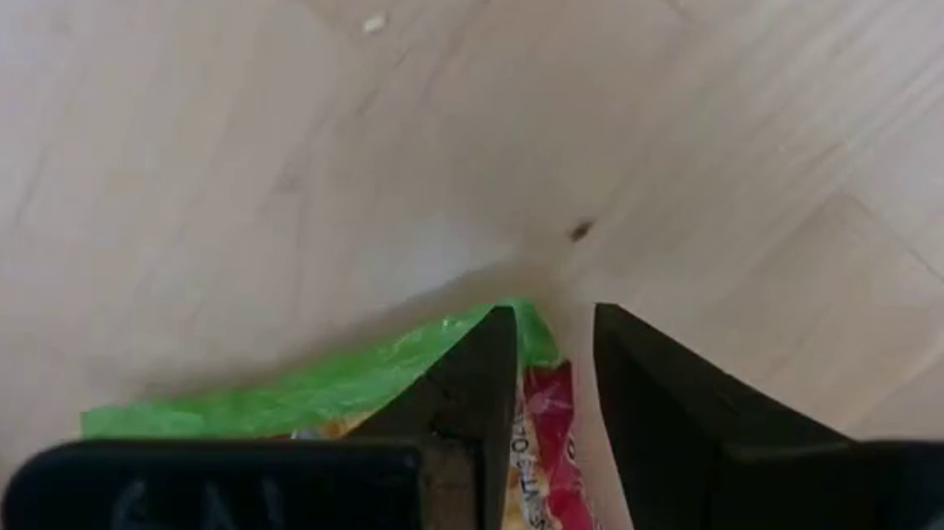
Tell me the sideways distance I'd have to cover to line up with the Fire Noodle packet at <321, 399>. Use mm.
Left: 53 millimetres.
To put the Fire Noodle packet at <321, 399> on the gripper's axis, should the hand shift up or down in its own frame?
Down.
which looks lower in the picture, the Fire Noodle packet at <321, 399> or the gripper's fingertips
The Fire Noodle packet at <321, 399>.
